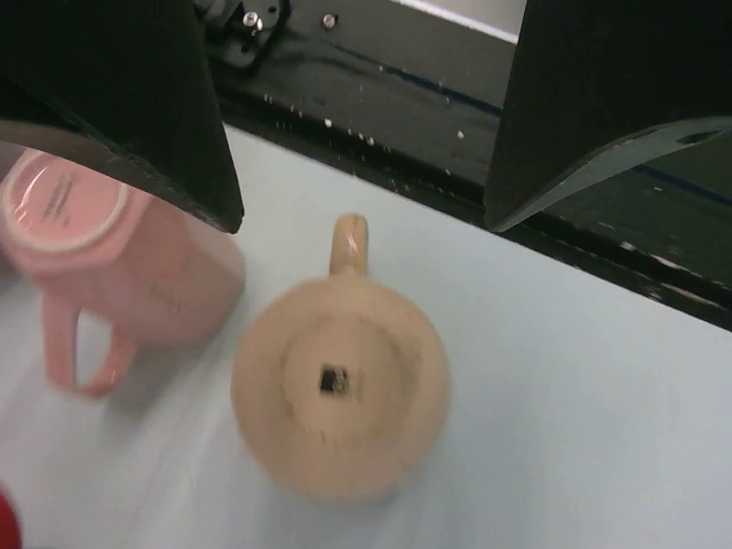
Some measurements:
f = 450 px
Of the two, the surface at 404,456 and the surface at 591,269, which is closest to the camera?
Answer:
The surface at 404,456.
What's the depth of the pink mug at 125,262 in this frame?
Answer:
17.0 centimetres.
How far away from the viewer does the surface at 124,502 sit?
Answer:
23.6 centimetres.
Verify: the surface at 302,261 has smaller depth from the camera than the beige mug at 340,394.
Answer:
Nope.
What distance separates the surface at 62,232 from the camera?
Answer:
16.3 centimetres.
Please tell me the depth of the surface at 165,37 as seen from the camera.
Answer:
9.3 centimetres.
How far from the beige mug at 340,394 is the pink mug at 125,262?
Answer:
9.7 centimetres.
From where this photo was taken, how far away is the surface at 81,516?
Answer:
23.4 centimetres.
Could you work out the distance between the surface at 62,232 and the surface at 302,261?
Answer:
13.7 centimetres.
